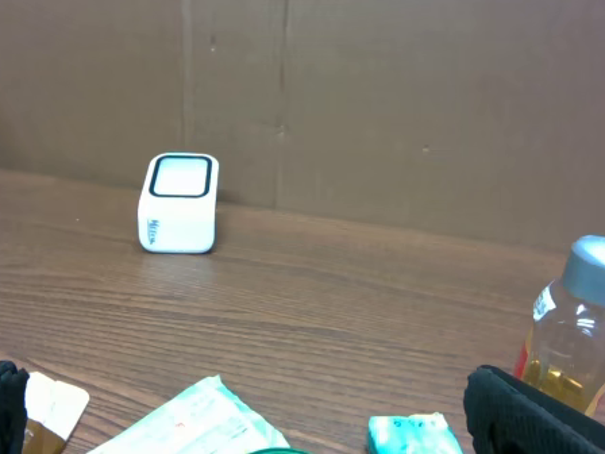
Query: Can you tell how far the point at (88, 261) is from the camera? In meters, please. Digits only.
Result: 0.477
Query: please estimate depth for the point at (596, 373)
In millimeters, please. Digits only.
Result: 239
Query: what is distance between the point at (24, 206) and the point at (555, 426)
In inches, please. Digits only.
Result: 27.2
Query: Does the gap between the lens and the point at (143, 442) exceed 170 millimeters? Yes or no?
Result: Yes
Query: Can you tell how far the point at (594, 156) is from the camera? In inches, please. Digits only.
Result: 21.4
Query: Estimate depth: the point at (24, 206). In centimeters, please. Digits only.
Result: 59.9
